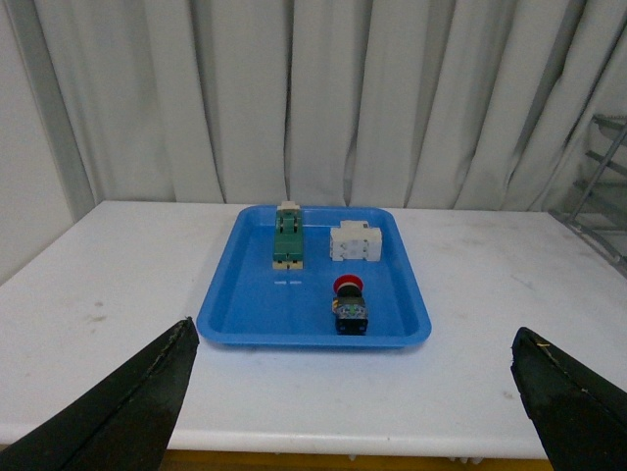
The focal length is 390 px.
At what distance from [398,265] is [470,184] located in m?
0.272

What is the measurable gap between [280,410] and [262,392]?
2.9 cm

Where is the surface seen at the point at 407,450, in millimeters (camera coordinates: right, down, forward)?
(84, 188, 349)

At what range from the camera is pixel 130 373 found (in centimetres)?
7.6

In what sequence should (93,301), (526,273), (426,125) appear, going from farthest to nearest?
(426,125) → (526,273) → (93,301)

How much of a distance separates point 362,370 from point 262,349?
11.4cm

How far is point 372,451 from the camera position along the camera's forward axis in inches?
13.76

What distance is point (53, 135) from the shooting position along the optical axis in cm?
62.5

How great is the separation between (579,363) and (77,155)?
31.12 inches

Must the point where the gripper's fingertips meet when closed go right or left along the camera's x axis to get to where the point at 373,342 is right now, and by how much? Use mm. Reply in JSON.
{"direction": "right", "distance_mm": 55}

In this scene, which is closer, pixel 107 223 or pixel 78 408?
pixel 78 408

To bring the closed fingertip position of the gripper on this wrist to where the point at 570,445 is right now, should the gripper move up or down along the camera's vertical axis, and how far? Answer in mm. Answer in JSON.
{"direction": "down", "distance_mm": 21}

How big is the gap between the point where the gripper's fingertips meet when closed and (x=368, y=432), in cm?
30.0

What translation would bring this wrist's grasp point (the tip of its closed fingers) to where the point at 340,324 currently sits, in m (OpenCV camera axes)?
(0.022, 0.073, 0.344)

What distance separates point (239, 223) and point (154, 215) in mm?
194

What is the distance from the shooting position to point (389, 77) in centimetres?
60.1

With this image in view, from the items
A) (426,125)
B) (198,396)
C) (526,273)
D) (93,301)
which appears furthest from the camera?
(426,125)

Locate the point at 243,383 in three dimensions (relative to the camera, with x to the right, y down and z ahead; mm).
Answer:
(-72, 145, 401)

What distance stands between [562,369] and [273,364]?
0.370 metres

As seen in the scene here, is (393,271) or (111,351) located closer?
(111,351)

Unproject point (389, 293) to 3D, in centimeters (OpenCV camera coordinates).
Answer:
(10.3, 7.1, 52.8)

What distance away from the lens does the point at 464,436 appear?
0.354 meters

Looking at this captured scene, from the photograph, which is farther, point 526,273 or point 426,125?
point 426,125

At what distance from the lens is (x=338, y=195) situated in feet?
2.354

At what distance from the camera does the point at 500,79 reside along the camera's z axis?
0.604 m

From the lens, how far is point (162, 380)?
0.267ft

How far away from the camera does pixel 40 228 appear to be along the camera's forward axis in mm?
610
